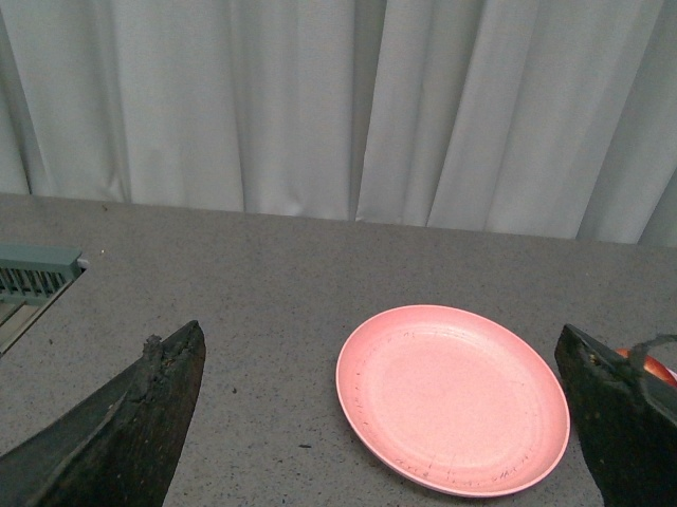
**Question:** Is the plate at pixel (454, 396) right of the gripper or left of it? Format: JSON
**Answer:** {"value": "right"}

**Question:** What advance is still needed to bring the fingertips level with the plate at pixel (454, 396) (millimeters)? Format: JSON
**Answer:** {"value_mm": 222}

